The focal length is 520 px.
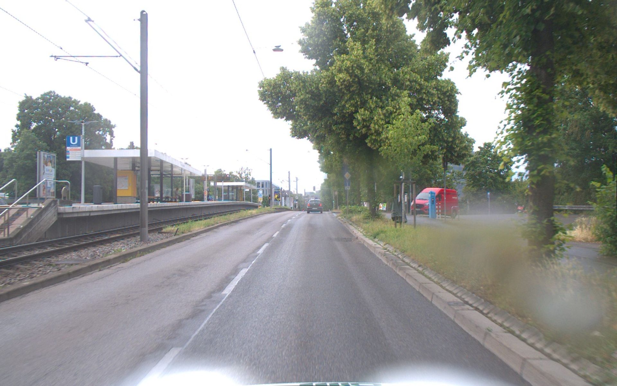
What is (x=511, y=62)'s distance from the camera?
9.33 meters

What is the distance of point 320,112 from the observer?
2821 centimetres

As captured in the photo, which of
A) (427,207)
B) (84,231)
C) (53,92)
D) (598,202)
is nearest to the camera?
(598,202)

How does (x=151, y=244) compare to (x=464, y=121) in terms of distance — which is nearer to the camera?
(x=151, y=244)

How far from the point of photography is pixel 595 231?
12838 millimetres

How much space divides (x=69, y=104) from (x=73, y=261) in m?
68.8

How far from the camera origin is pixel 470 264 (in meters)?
9.27

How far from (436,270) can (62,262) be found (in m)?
8.15

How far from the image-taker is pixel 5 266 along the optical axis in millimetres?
10716

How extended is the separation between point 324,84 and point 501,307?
2145cm

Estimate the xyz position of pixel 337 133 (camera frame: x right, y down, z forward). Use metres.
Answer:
(1.41, -3.12, 30.50)

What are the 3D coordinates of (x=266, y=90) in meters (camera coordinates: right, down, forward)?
(-2.56, -5.17, 28.51)

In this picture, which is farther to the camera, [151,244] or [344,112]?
[344,112]

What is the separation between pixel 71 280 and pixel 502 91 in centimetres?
822

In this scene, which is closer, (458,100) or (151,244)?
(151,244)

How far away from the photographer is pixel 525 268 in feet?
26.1

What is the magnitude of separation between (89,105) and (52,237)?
6072cm

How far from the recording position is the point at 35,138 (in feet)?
219

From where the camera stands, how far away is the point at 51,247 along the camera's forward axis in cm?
1561

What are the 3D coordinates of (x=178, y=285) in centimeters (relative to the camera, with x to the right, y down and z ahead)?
(-239, 161, 919)

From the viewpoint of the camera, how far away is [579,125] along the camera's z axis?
3962 centimetres

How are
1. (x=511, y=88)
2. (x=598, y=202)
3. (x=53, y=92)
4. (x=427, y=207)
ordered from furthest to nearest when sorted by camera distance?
(x=53, y=92) → (x=427, y=207) → (x=598, y=202) → (x=511, y=88)

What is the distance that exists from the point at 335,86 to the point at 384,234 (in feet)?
40.2
